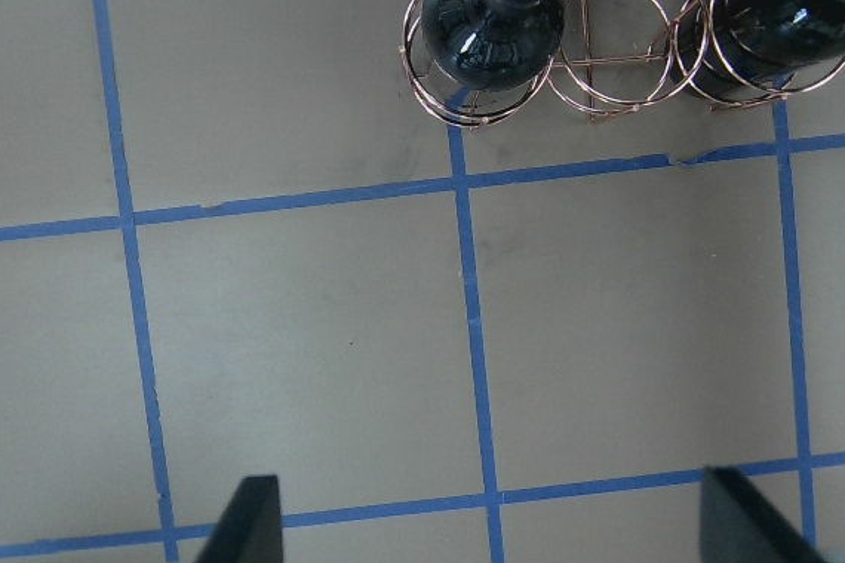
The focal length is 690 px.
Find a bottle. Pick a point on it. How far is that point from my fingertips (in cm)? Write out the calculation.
Where the fingertips would meet: at (485, 480), depth: about 16.0 cm
Bottle: at (485, 43), depth: about 31.8 cm
Ahead = object depth - fingertip depth = 31.8 - 16.0 = 15.8 cm
Right of the fingertips: about 1.2 cm
Down from the fingertips: about -14.5 cm
Distance = sqrt(ahead^2 + right^2 + down^2) = sqrt(15.8^2 + 1.2^2 + (-14.5)^2) = 21.5 cm
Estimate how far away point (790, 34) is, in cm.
33.6
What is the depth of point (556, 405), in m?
0.52
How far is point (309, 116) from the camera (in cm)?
50.0
